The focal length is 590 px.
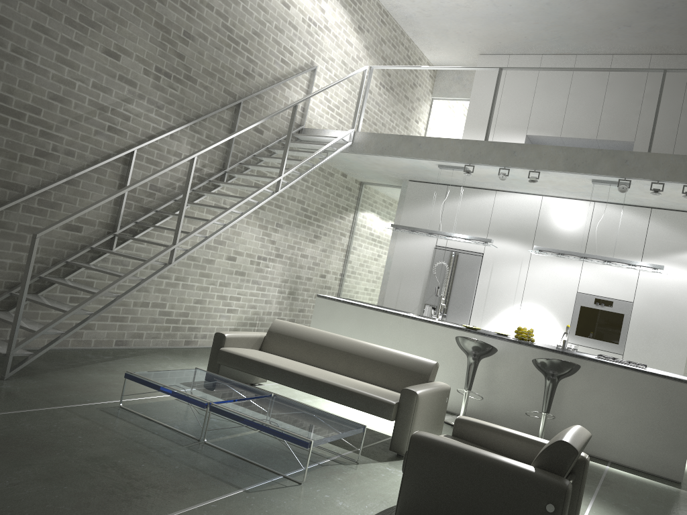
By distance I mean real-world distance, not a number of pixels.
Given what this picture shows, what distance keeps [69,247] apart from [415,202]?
17.4ft

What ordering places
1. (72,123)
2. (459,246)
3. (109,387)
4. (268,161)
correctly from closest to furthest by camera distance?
(109,387) → (72,123) → (268,161) → (459,246)

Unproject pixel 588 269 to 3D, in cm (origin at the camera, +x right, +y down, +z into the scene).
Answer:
(332, 17, 808)

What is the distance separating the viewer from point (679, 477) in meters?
5.68

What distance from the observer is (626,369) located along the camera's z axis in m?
6.01

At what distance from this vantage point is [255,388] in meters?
4.75

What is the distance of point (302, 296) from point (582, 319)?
13.7 ft

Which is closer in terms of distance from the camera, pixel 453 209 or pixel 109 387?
pixel 109 387

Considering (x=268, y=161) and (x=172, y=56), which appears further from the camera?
(x=268, y=161)

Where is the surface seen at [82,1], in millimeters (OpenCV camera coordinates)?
(-2408, -2364, 5496)

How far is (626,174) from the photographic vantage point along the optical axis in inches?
260

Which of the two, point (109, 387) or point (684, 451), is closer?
point (109, 387)

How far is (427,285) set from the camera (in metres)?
9.13

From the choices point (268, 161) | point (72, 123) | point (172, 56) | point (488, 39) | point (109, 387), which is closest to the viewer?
point (109, 387)

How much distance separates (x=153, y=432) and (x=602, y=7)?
863cm

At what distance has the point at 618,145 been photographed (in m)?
10.4

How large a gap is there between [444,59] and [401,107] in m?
1.53

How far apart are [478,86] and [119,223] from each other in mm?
7745

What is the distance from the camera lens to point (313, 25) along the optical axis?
8.64 metres

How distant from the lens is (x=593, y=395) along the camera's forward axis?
20.1 feet

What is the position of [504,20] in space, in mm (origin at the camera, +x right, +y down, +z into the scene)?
(2679, -3954, 9918)

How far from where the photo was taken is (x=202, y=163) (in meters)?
7.16

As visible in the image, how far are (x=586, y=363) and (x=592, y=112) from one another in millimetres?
5807
